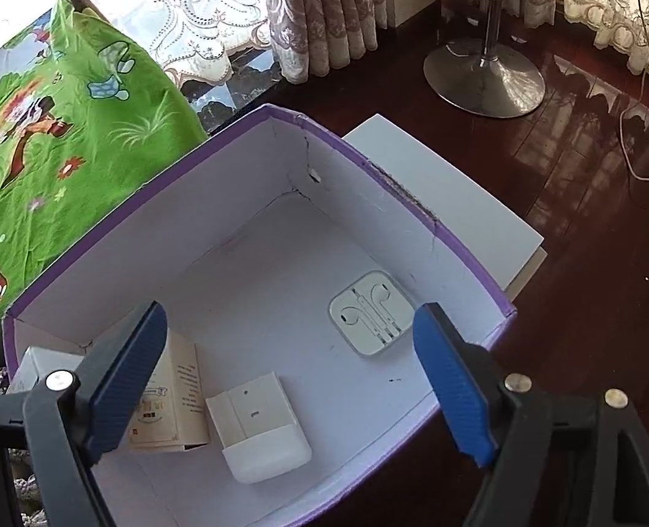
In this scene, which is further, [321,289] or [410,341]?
[321,289]

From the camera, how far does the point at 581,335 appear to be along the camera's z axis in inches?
29.46

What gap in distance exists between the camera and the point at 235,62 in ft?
3.414

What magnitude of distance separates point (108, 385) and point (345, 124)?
109.6 centimetres

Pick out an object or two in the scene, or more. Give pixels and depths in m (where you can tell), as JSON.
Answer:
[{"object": "white box", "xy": [39, 366]}, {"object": "earphone case", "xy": [370, 321], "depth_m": 0.301}, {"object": "white holder", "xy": [262, 427], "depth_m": 0.274}, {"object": "printed carton", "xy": [168, 403], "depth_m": 0.251}]

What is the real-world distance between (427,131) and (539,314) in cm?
60.4

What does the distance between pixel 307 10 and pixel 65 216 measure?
858mm

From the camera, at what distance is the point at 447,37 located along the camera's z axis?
1.205 meters

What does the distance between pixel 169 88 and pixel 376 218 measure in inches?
8.98

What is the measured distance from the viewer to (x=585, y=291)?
78.9 cm

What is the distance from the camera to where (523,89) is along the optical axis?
1.018 m

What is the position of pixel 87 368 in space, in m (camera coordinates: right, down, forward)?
(-0.056, 0.028, 0.075)

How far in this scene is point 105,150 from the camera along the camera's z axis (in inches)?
11.55

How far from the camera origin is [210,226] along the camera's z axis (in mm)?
336

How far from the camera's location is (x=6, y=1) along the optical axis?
1.346ft

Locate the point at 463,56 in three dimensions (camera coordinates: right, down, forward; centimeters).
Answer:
(50.7, -69.7, 110.8)

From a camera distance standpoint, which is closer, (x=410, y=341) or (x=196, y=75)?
(x=410, y=341)

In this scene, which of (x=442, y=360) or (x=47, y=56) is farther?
(x=47, y=56)
